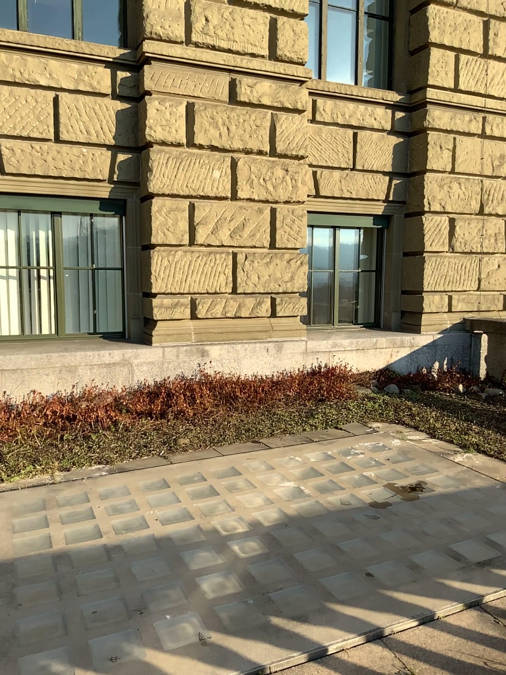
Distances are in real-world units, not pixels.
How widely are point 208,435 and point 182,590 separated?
230 centimetres

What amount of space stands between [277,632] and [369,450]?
2225 mm

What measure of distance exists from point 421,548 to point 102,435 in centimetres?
275

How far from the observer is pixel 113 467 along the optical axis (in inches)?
156

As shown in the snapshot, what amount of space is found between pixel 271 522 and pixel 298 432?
69.0 inches

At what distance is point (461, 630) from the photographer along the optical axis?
7.06 feet

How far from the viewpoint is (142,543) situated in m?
2.82

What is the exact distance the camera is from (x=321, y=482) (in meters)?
3.55

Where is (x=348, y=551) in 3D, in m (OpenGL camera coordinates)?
(0.46, -1.07, -2.70)

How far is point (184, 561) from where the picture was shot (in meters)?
2.63

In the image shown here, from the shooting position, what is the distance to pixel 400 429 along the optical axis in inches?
187

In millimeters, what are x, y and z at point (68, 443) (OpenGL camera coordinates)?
(-1428, -879, -4352)

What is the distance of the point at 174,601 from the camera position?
2314mm

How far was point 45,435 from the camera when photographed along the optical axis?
4.45 m

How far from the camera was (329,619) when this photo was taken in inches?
86.0

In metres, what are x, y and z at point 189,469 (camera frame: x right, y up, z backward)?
(-0.43, -0.97, -3.88)

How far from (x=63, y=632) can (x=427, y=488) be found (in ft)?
7.41
